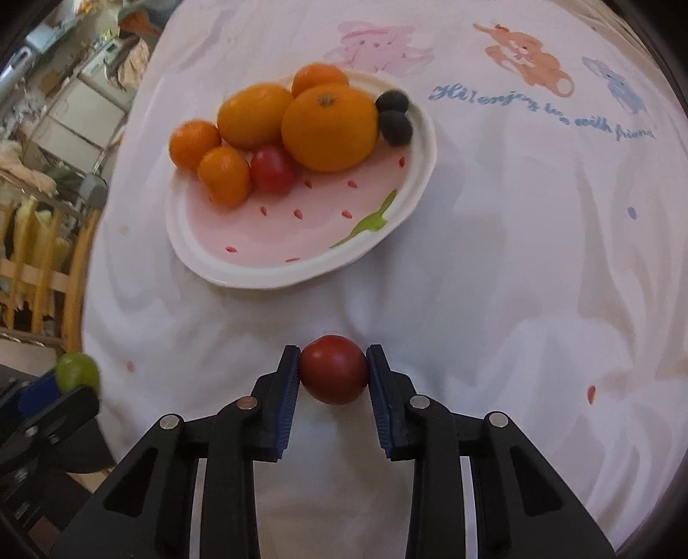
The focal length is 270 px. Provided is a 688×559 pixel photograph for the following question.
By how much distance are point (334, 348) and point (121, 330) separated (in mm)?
196

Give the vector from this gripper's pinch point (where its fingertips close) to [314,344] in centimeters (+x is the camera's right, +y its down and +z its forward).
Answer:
(-0.9, -1.1, -1.7)

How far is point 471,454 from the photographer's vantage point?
61 millimetres

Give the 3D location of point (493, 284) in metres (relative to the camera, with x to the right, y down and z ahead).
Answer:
(0.083, -0.001, 0.119)

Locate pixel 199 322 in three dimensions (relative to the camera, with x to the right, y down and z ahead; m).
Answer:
(-0.091, 0.025, 0.163)

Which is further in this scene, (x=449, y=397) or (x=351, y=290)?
(x=351, y=290)

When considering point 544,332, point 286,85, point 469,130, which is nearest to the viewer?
point 544,332

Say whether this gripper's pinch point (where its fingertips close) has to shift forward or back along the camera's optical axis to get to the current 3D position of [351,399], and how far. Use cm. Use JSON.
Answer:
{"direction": "back", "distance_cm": 1.8}

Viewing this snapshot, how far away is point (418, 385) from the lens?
12.2 centimetres

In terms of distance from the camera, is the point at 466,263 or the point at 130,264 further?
the point at 130,264

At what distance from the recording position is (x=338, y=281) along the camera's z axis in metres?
0.148

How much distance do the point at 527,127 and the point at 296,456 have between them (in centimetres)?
26.2

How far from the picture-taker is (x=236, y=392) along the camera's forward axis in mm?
145

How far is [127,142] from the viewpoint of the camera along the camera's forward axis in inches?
9.51

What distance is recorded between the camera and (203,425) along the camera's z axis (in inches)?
2.71

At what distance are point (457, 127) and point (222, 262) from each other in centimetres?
18.0

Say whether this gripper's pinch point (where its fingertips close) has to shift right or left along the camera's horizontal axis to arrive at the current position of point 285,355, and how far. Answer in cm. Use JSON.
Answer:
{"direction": "left", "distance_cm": 2.2}

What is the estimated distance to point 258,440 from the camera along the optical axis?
65 mm

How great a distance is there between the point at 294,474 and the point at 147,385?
132mm

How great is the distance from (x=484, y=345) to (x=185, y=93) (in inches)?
15.36

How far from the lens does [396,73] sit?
171 mm

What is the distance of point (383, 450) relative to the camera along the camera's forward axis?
11.2 centimetres

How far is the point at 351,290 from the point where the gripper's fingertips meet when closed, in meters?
0.039

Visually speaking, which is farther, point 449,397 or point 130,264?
point 130,264

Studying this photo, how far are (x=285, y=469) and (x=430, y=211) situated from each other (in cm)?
16.5

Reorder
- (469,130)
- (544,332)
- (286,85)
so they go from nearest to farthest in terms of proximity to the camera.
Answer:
(544,332), (469,130), (286,85)

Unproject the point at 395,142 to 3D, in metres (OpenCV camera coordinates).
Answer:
(0.038, -0.088, 0.143)
